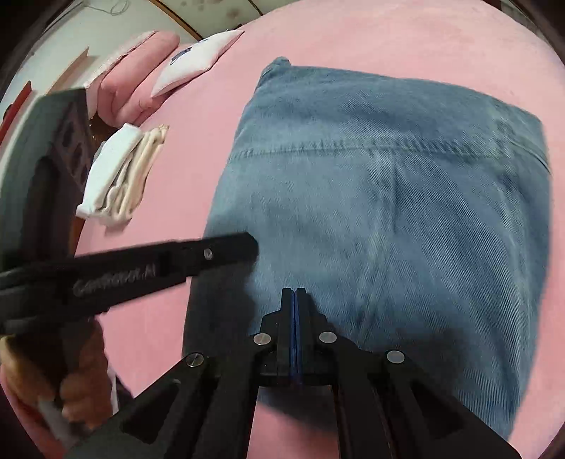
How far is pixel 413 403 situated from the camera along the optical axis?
0.154 ft

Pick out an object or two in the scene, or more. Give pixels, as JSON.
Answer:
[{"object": "jeans", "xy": [388, 211]}, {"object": "white pillow", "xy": [198, 59]}, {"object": "pink pillow", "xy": [134, 81]}]
